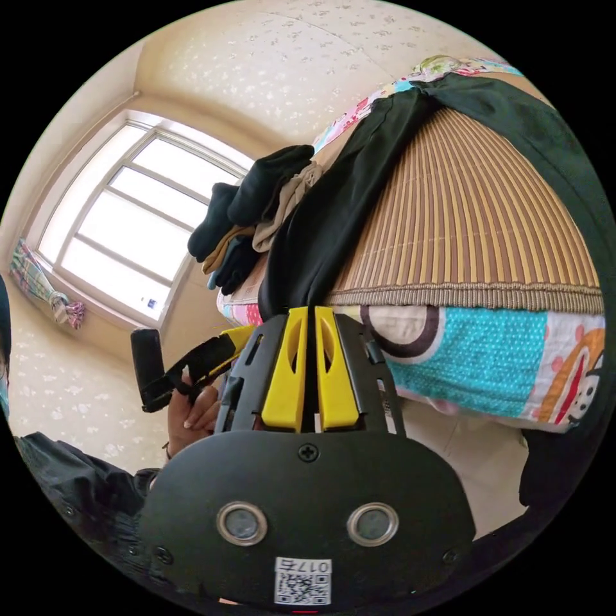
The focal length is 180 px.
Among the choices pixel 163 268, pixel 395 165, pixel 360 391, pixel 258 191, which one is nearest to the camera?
pixel 360 391

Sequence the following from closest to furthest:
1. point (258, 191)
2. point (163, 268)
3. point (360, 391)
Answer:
1. point (360, 391)
2. point (258, 191)
3. point (163, 268)

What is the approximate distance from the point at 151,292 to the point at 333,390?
151.8cm

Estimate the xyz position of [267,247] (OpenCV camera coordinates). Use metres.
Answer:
(-0.098, -0.157, 0.407)

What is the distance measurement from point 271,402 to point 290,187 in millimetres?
415

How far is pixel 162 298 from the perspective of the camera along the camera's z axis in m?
1.071

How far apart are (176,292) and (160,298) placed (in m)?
0.175

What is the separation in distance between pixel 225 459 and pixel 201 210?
65.43 inches

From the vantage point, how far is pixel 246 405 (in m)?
0.062

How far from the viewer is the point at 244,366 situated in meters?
0.078

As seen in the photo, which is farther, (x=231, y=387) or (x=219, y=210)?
(x=219, y=210)

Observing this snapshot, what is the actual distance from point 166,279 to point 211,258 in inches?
39.61

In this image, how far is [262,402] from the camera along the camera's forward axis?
6.4 cm

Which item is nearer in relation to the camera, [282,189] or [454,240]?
[454,240]

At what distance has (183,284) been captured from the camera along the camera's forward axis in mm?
1082

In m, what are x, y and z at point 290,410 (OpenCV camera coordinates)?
(-0.007, 0.037, 0.061)

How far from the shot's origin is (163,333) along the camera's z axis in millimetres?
1005

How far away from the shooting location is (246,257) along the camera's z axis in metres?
0.472

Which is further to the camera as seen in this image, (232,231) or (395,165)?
(232,231)

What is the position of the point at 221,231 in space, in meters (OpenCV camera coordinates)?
(-0.230, -0.214, 0.413)

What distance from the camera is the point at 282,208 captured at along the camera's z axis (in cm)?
35.4

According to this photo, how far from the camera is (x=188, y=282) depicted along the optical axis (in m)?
1.099

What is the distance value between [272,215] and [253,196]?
6.8cm
